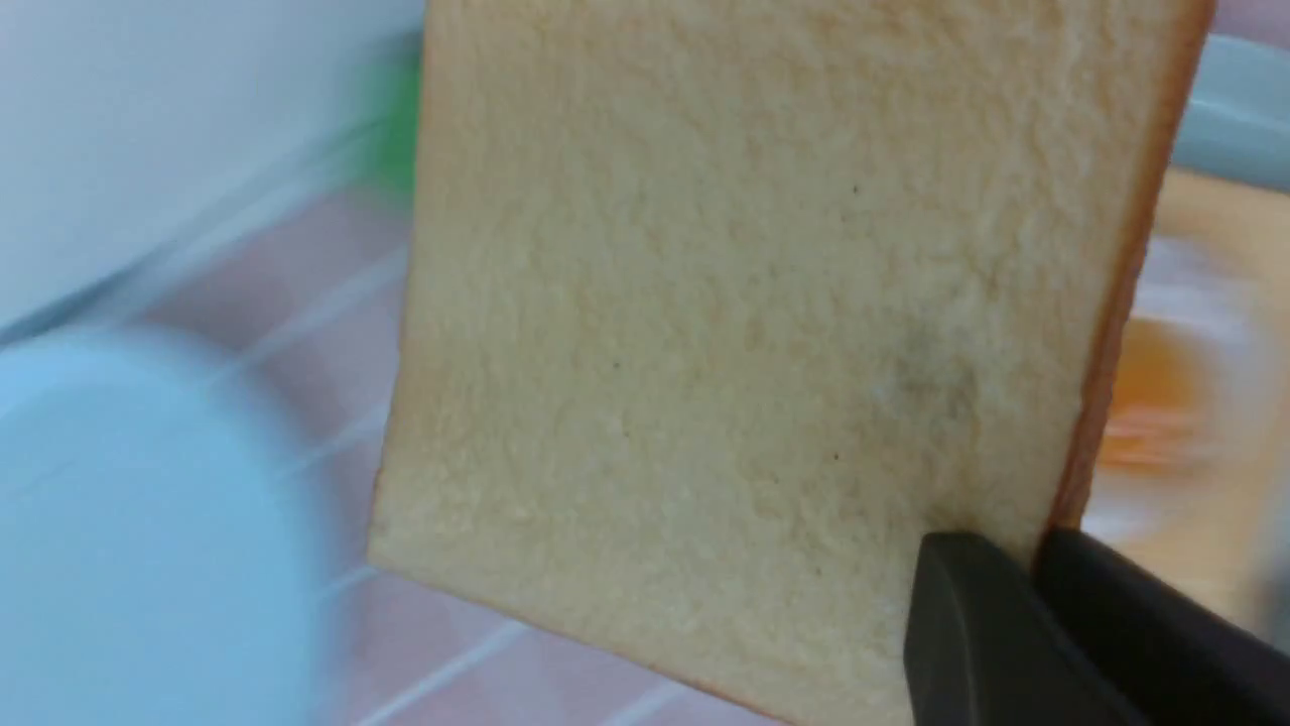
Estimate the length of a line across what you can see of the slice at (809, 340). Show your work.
Actual size ~ 9.3 cm
Endpoints: (407, 297), (1112, 374)
Size in pixels = sqrt((1112 - 407)**2 + (374 - 297)**2) = 709 px
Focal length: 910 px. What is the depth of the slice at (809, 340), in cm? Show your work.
Distance = focal length * actual size / size in pixels = 910 * 9.3 / 709 = 11.9 cm
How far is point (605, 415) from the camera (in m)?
0.13
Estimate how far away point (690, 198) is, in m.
0.12
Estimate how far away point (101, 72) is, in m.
0.26
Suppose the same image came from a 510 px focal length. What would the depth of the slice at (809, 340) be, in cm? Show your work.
Distance = focal length * actual size / size in pixels = 510 * 9.3 / 709 = 6.7 cm
